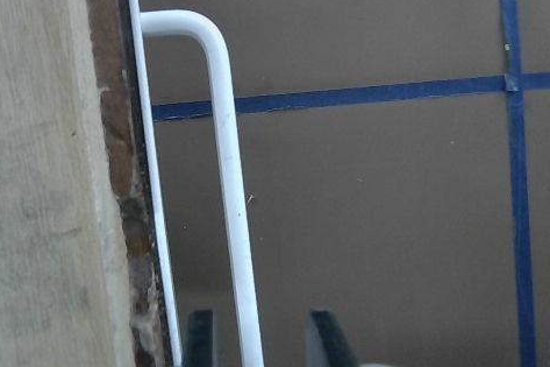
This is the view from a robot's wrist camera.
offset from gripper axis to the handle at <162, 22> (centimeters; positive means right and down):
[-3.6, -10.3]
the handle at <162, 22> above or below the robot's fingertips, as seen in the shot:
above
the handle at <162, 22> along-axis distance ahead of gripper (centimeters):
7.4
